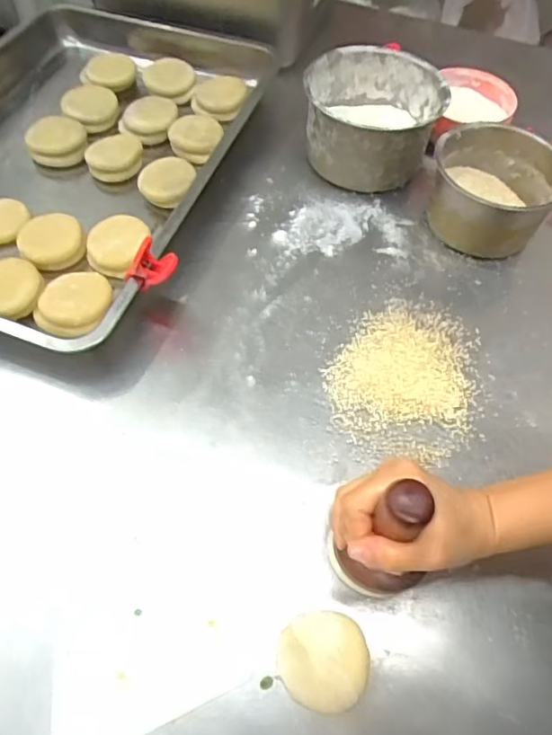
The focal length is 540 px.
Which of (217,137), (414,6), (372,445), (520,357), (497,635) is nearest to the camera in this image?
(497,635)

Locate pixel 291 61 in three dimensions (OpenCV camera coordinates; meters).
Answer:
(0.021, -0.411, 0.731)

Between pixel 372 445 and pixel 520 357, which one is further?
pixel 520 357

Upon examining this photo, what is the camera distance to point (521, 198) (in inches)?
23.77

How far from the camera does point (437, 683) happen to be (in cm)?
36.7

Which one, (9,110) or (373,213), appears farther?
(9,110)

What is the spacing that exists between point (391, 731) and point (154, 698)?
155 millimetres

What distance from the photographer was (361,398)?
469mm

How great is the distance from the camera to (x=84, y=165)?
615 millimetres

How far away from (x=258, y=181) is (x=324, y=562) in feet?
1.37

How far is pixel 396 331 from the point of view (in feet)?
1.65

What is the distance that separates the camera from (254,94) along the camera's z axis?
2.238ft

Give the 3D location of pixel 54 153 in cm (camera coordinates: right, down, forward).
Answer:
(-24.5, -23.7, 60.1)

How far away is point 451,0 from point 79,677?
1.64 meters

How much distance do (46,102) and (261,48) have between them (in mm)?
271

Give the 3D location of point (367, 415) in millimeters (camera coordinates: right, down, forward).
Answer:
(78, 41, 463)

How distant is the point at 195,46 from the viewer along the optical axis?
70.9 centimetres

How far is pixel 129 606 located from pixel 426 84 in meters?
0.60

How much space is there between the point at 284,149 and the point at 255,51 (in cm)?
13.8

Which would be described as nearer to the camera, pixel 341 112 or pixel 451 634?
pixel 451 634

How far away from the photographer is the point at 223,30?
0.70m

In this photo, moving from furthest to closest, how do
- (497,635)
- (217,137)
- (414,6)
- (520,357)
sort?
(414,6) → (217,137) → (520,357) → (497,635)

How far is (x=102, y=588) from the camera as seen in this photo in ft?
1.27
